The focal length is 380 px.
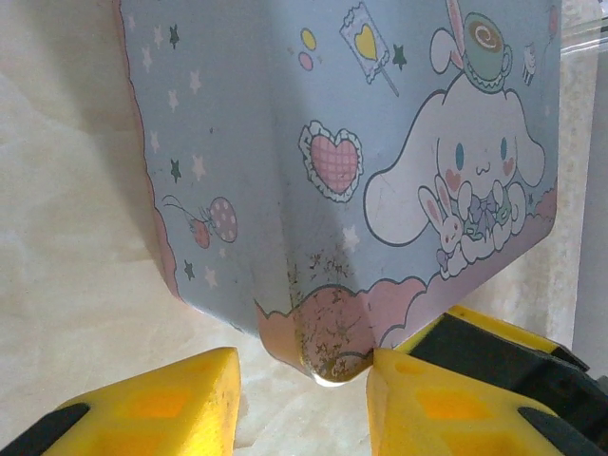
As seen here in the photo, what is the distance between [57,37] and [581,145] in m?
0.60

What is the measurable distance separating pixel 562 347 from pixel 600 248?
0.49 metres

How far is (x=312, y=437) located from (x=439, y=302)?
0.12 metres

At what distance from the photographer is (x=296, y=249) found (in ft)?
0.25

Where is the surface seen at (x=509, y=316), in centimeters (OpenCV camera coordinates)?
(20.6, 8.3, 36.0)

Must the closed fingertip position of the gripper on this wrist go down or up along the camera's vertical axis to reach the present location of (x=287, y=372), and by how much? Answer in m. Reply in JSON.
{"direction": "down", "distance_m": 0.031}

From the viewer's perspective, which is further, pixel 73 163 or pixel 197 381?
pixel 73 163

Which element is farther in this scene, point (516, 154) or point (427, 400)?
point (516, 154)

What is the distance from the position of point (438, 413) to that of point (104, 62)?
0.13 metres

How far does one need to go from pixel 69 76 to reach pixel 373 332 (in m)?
0.11

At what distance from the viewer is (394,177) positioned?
9.1 centimetres

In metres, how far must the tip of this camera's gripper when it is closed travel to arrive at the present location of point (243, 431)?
0.09

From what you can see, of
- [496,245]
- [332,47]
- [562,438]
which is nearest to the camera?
[562,438]

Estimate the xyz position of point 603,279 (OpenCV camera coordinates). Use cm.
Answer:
(47.2, 7.5, 57.0)

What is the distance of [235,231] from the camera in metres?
0.09

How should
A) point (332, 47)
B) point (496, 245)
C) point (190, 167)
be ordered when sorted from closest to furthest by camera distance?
point (332, 47) < point (190, 167) < point (496, 245)

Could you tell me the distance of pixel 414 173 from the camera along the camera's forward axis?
9.6 cm

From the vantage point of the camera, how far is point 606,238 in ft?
1.87

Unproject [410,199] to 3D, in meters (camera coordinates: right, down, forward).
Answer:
(0.029, -0.008, 0.096)

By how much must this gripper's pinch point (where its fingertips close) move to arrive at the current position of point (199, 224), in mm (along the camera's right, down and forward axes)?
(-27, -36, 7)

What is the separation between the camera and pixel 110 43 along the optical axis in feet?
0.38

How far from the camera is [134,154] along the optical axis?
0.400 ft

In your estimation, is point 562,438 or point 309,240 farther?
point 309,240

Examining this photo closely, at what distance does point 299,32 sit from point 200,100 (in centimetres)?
2.9

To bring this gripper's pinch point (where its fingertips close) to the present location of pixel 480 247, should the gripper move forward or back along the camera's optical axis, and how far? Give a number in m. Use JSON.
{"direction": "forward", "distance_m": 0.026}

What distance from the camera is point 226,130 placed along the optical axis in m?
0.08

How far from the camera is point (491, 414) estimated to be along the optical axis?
2.47 inches
